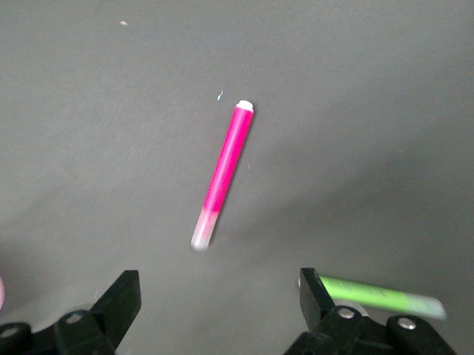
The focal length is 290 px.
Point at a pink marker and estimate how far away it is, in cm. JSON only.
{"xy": [241, 121], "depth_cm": 23.9}
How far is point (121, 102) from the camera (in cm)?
24.6
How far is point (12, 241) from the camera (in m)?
0.265
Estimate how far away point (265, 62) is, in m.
0.240
